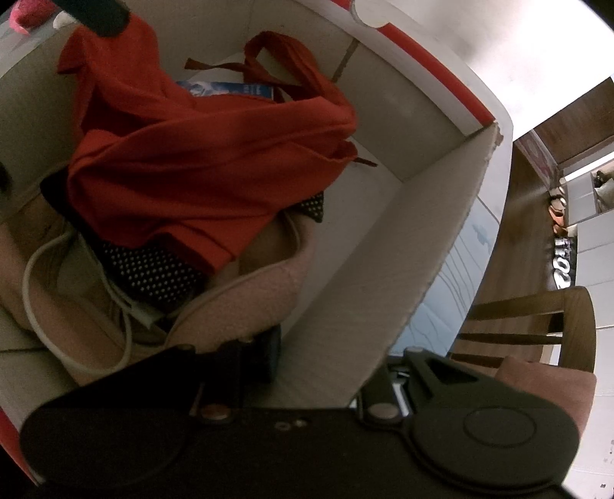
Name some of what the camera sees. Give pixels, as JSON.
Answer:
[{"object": "blue packet", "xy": [226, 88]}, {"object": "black dotted cloth", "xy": [153, 272]}, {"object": "white cable", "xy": [29, 309]}, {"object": "red cloth bag", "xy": [200, 169]}]

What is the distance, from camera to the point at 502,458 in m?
0.038

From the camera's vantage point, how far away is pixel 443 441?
4.7 centimetres

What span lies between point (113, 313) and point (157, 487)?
0.129 metres

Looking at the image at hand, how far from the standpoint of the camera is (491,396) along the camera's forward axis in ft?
0.198

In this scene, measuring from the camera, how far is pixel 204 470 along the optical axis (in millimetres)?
40

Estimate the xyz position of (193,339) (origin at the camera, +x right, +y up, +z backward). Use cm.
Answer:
(-3.9, -2.4, -8.7)

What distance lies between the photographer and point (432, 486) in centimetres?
3.7

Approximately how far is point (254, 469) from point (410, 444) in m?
0.032

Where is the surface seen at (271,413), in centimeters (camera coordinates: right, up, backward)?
(-1.0, -3.4, -6.0)

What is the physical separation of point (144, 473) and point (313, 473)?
0.107 feet

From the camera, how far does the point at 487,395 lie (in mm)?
61

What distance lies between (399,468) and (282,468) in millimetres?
22

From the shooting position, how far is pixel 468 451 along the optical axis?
4.2 cm

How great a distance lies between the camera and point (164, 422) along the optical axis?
2.03 inches
